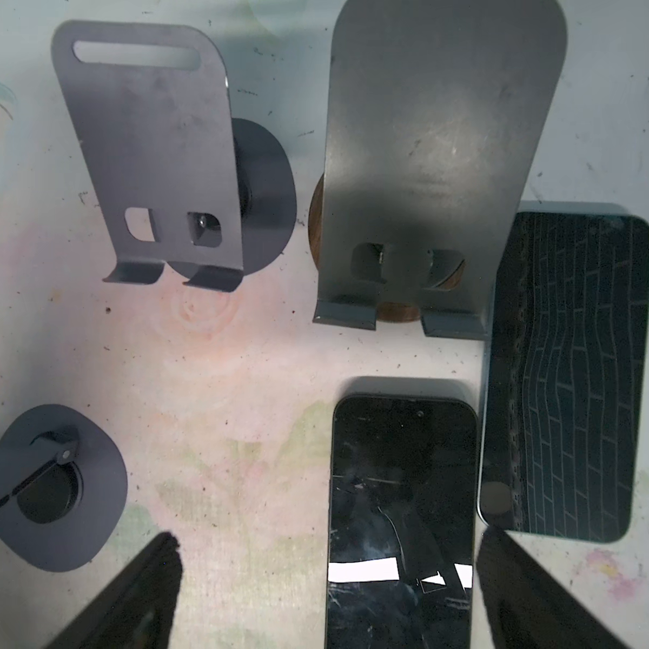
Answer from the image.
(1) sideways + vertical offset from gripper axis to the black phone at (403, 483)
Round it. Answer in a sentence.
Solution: Move the gripper 4 cm right and 6 cm down.
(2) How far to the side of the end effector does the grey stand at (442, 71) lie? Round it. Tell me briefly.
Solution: Best guess: 4 cm right.
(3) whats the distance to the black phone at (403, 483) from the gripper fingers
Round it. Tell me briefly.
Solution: Something like 10 cm.
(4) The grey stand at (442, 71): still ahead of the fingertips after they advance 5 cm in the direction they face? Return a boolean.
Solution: true
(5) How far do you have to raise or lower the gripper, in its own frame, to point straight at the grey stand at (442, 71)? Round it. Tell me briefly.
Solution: Should be 11 cm up.
